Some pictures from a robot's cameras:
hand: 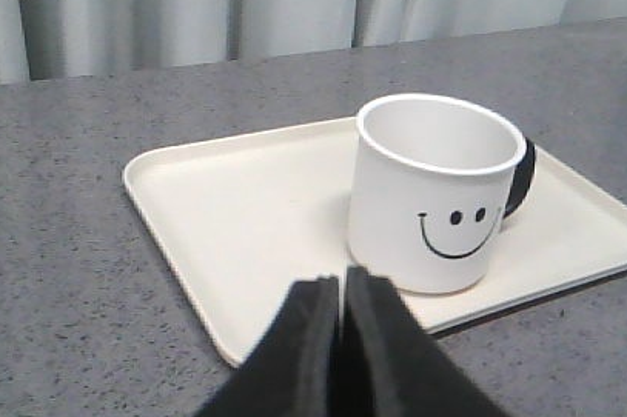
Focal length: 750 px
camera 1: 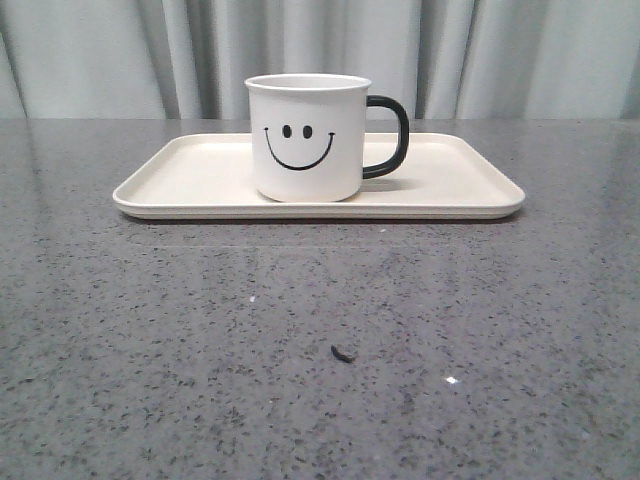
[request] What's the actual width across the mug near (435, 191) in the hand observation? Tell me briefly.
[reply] I'd say 85 millimetres.
